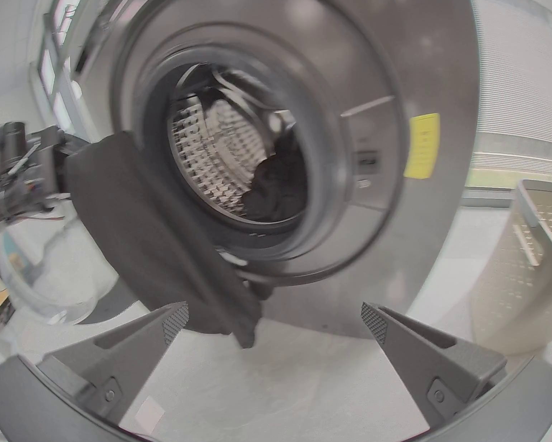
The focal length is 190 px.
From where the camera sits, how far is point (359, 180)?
0.174 meters

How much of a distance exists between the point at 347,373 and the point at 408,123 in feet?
1.694

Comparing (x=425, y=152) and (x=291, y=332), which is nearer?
(x=425, y=152)

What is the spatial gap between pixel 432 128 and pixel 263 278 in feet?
1.150

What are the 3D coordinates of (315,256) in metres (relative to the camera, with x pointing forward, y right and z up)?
(0.272, 0.058, -0.053)

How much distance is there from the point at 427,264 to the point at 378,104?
0.199 meters

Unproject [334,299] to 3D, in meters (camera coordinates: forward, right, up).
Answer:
(0.326, 0.107, -0.146)

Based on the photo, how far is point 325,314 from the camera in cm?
38.1

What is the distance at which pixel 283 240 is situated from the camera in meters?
0.297

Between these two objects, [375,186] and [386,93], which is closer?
[386,93]

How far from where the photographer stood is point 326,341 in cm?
44.6

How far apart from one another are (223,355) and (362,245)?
0.517 meters

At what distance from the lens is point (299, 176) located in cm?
41.8

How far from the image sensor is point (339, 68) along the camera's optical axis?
11.7 centimetres

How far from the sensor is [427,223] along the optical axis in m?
0.165

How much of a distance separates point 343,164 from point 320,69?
8.9 centimetres

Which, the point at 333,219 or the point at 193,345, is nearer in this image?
the point at 333,219

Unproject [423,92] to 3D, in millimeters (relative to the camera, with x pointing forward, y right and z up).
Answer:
(99, 111, 94)

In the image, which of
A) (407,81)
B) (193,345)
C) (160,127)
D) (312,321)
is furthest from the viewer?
(193,345)

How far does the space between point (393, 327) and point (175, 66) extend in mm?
284

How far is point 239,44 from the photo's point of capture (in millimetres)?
125

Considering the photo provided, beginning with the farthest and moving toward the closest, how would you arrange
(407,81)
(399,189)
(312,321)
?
(312,321) > (399,189) > (407,81)

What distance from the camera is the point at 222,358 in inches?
18.43
